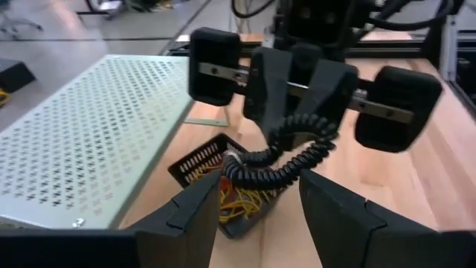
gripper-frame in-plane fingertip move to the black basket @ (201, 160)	Left 8.0 cm, then down 12.9 cm.
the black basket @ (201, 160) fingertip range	32.5 cm.
